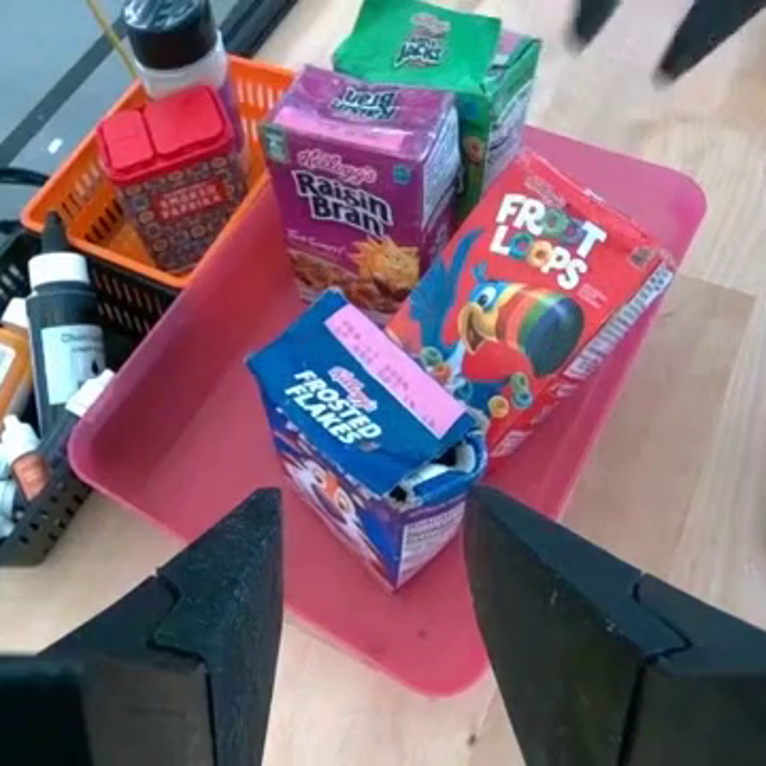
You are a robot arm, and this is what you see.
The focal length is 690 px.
What distance lies between the pink-purple carton seen at 364,179 and the tips of the gripper?

Roughly 19.5 centimeters.

What is the separation between the fingertips and the red carton seen at 545,301?

Roughly 19.1 centimeters.

Does the direction the gripper faces take it within 5.1 centimeters of the green carton seen at 428,54? Answer yes or no.

No.

Current distance from fingertips to the orange basket seen at 92,211?

Roughly 33.7 centimeters.

Relative to the gripper, how far over to the left or right is the blue carton seen at 375,435?

Right by 1.1 centimeters.

